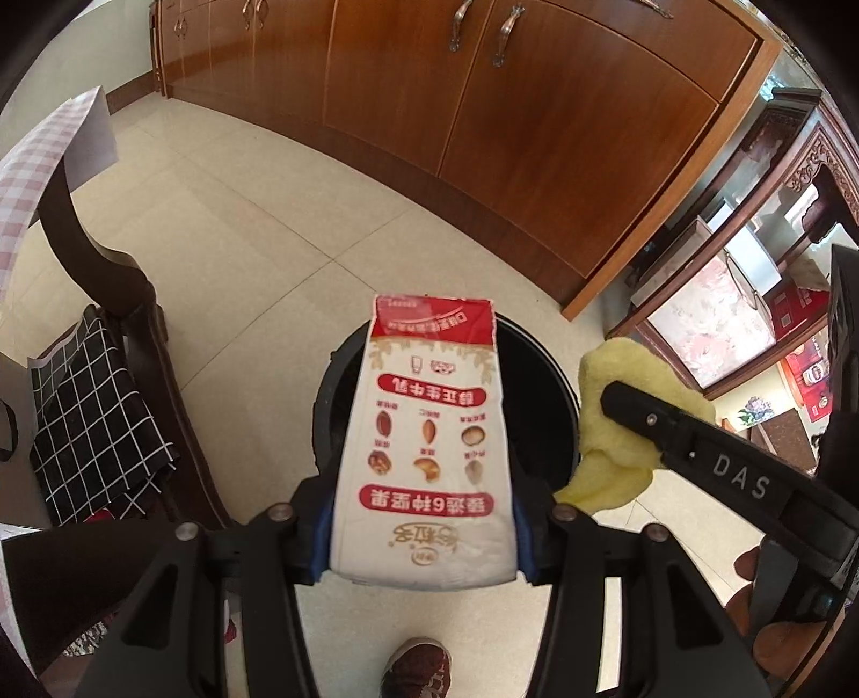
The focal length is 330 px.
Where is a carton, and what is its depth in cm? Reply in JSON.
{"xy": [424, 446], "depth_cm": 9.4}
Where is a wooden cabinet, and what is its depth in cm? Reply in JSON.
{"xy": [537, 124], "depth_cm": 41.6}
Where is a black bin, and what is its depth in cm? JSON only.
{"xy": [543, 376], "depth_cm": 31.6}
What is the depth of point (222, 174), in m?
0.683
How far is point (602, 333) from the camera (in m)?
0.680
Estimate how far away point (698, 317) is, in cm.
49.0
